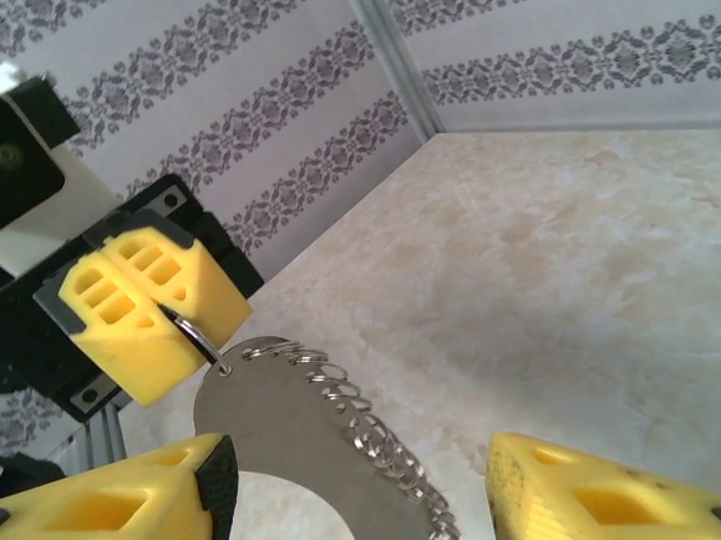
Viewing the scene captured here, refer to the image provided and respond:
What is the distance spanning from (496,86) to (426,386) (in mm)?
521

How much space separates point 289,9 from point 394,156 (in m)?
0.307

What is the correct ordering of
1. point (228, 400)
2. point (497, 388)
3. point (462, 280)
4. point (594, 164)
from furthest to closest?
point (594, 164)
point (462, 280)
point (497, 388)
point (228, 400)

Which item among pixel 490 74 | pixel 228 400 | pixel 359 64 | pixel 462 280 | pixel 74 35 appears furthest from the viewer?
pixel 359 64

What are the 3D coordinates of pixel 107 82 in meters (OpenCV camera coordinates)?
(-0.346, -0.257, 0.664)

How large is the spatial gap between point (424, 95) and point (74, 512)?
2.998ft

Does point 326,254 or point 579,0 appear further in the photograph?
point 326,254

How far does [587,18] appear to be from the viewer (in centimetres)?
57.8

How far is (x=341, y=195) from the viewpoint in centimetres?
88.7

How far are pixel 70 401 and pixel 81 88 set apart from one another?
594mm

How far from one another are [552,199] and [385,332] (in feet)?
0.814

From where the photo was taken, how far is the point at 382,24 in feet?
2.725

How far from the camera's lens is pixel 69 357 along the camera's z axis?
7.71 inches

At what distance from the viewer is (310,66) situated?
80.6cm

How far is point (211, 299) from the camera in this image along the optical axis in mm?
157

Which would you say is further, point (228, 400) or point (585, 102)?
point (585, 102)

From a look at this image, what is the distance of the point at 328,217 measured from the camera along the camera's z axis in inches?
34.73

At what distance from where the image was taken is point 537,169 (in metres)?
0.630

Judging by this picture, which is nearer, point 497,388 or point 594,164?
point 497,388

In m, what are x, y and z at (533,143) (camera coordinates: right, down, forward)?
(0.244, -0.178, 0.690)

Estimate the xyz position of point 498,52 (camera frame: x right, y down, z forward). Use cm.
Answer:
(20.1, -31.6, 71.2)

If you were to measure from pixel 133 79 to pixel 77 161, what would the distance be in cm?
57.4

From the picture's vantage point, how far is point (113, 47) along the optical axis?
25.94 inches
